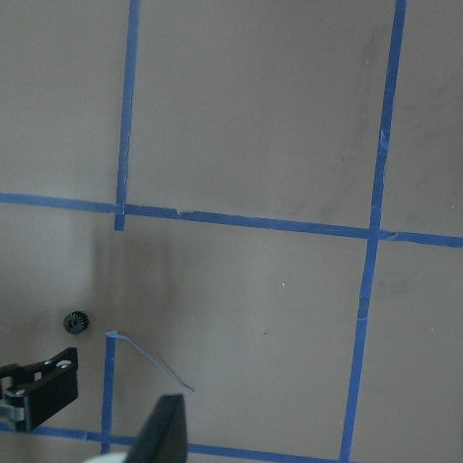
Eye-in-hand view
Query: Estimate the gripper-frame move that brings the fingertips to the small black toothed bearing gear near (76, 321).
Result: Left: 22.2 cm / down: 5.8 cm / forward: 28.7 cm
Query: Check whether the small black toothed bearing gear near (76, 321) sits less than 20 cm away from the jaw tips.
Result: No
